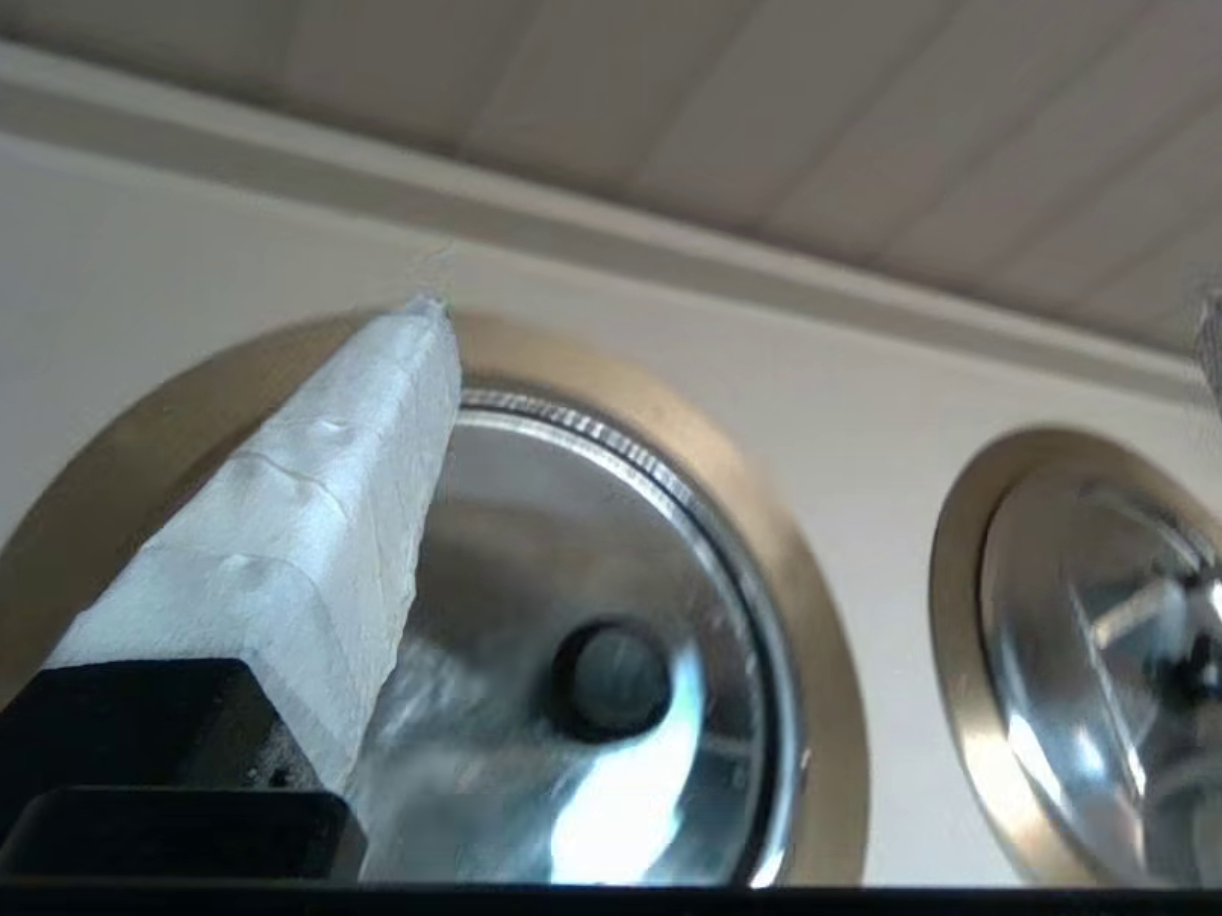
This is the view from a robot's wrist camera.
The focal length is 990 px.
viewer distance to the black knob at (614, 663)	32.9 centimetres
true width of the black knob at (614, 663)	4.0 centimetres
